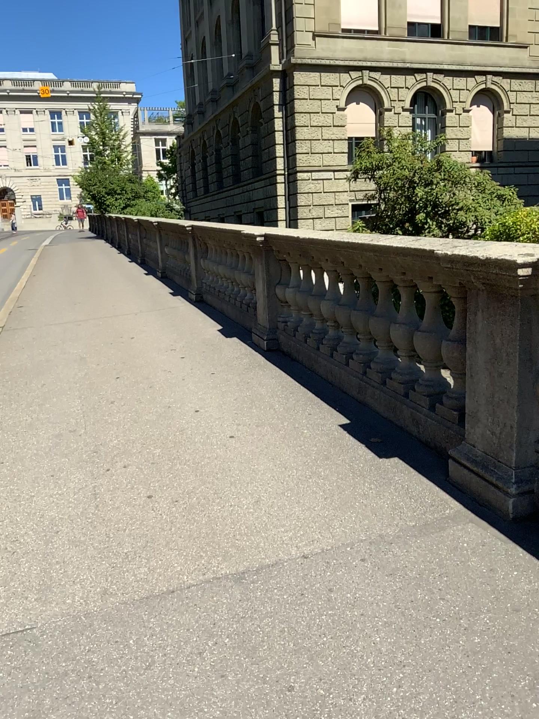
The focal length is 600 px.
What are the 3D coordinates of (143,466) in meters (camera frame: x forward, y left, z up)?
(3.20, 0.68, -0.58)

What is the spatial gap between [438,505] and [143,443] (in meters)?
1.72

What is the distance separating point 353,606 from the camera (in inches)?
79.2

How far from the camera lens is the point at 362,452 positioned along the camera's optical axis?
3.19m

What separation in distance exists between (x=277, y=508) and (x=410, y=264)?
1.38 m

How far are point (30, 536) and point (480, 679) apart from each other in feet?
6.07

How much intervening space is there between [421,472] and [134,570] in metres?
1.44

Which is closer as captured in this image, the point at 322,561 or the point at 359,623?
the point at 359,623

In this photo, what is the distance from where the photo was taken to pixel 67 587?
2.21 metres

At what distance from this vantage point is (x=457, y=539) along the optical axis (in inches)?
92.7

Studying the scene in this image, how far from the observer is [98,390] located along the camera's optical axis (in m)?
4.38

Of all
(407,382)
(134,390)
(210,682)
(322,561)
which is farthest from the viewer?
(134,390)

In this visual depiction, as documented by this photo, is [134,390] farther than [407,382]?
Yes

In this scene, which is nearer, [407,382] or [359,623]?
[359,623]

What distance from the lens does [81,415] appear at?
3.95m

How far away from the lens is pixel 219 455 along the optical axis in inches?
129

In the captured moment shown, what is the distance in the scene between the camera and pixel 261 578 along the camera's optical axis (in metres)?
2.19

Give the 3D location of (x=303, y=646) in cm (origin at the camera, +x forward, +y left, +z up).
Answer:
(185, -10, -89)

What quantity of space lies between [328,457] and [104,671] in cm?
163

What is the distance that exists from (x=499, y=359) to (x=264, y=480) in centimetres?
124

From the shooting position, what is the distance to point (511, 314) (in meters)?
2.34

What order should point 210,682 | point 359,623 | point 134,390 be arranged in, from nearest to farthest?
1. point 210,682
2. point 359,623
3. point 134,390

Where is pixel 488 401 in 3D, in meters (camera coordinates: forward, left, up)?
(2.53, -0.92, -0.19)
